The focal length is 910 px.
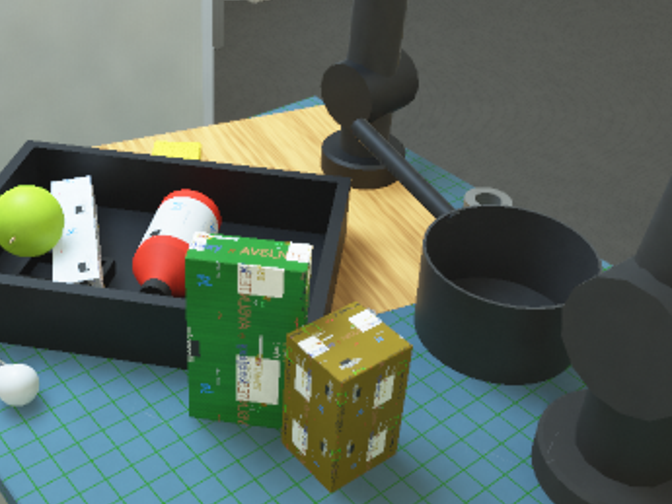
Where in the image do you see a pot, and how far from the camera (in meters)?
[491, 269], 0.999 meters

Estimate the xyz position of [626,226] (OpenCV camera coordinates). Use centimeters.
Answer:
(88.0, -7.9, 283.2)

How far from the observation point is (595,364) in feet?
2.269

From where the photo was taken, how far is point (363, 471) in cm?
77.3

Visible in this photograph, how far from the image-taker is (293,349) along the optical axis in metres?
0.724

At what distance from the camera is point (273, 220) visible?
1049 millimetres

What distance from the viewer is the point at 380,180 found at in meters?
1.136

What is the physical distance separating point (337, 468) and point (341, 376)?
0.318 feet

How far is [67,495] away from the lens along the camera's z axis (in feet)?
2.405

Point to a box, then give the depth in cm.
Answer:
(343, 394), 69.2 cm

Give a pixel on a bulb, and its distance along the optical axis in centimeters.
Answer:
(14,382), 78.4 centimeters

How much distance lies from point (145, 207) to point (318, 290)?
0.308 metres

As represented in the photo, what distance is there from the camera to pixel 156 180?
1.035 m

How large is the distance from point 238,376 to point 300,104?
637 millimetres

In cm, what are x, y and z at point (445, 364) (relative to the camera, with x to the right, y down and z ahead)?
(10.5, 10.9, 89.3)

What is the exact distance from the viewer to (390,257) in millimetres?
1030
